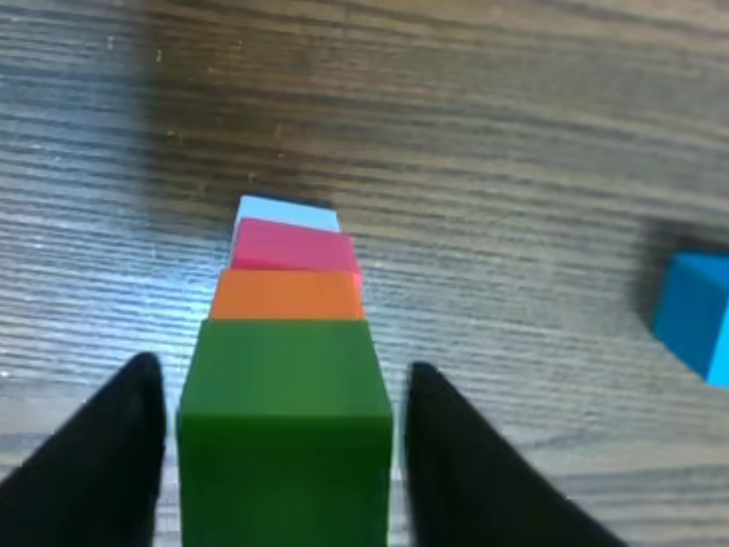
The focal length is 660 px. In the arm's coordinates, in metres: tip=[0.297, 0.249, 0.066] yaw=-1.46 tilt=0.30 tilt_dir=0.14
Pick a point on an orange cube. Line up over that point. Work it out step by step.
Orange cube: pixel (287, 293)
Going straight down, the gripper lands at: (277, 394)
Error right in the image: about 0.001 m
Error up in the image: about 0.011 m
Image right, in the arm's axes = (cos(yaw), sin(yaw)) = (cos(-1.46), sin(-1.46)) = (0.111, -0.994)
Image up, in the arm's axes = (-sin(yaw), cos(yaw)) = (0.994, 0.111)
Move = error right * image right + error up * image up = 0.001 * (0.111, -0.994) + 0.011 * (0.994, 0.111) = (0.011, 0.000) m
Target = tip + move = (0.297, 0.249) + (0.011, 0.000) = (0.308, 0.249) m
Distance to move = sqrt(0.011^2 + 0.000^2) = 0.011 m
Lined up already (within 0.02 m)? 0.011 < 0.02, so yes
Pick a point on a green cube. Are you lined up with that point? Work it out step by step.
Green cube: pixel (283, 397)
Going straight down, the gripper lands at: (277, 394)
Error right in the image: about 0.001 m
Error up in the image: about 0.008 m
Image right, in the arm's axes = (cos(yaw), sin(yaw)) = (cos(-1.46), sin(-1.46)) = (0.111, -0.994)
Image up, in the arm's axes = (-sin(yaw), cos(yaw)) = (0.994, 0.111)
Move = error right * image right + error up * image up = 0.001 * (0.111, -0.994) + 0.008 * (0.994, 0.111) = (0.008, 0.000) m
Target = tip + move = (0.297, 0.249) + (0.008, 0.000) = (0.305, 0.249) m
Distance to move = sqrt(0.008^2 + 0.000^2) = 0.008 m
Lined up (within 0.02 m)? 0.008 < 0.02, so yes
